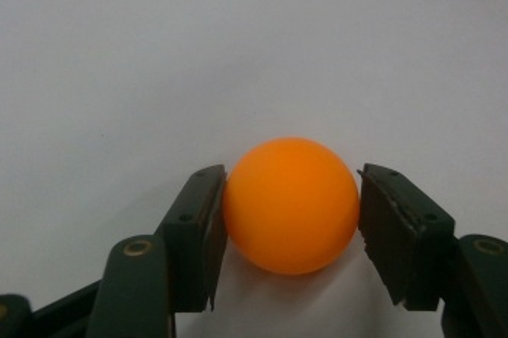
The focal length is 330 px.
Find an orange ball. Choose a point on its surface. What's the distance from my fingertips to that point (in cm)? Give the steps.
Where the fingertips would meet: at (290, 192), depth ≈ 11.4 cm
Orange ball: at (289, 196), depth ≈ 7.9 cm
Forward = object depth - fingertip depth = 7.9 - 11.4 = -3.5 cm
Right of the fingertips ≈ -0.3 cm
Down from the fingertips ≈ -0.1 cm
Distance = √(forward² + right² + down²) = √((-3.5)² + (-0.3)² + (-0.1)²) = 3.5 cm
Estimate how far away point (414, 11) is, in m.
0.18
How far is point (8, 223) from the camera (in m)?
0.11
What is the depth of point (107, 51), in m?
0.15
